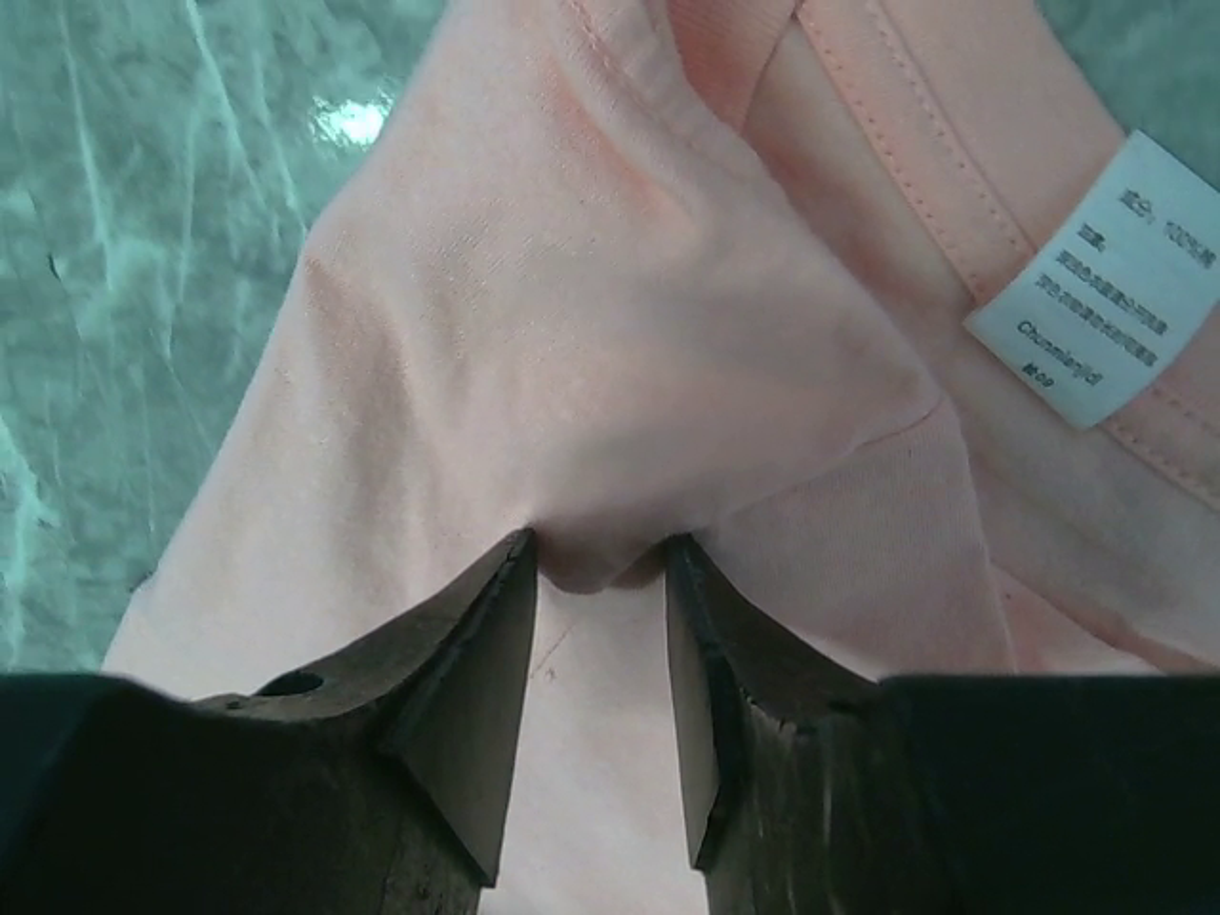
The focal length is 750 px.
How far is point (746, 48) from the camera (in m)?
0.110
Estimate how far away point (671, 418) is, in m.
0.125
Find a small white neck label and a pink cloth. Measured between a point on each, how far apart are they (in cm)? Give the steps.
Small white neck label: pixel (1112, 300), depth ~ 11.3 cm
Pink cloth: pixel (654, 258), depth ~ 11.6 cm
Offset across the image ~ 7.0 cm
Depth offset = 11.6 - 11.3 = 0.3 cm
Total distance = sqrt(offset across the image**2 + depth offset**2) = sqrt(7.0**2 + 0.3**2) = 7.0 cm
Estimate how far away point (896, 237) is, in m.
0.117
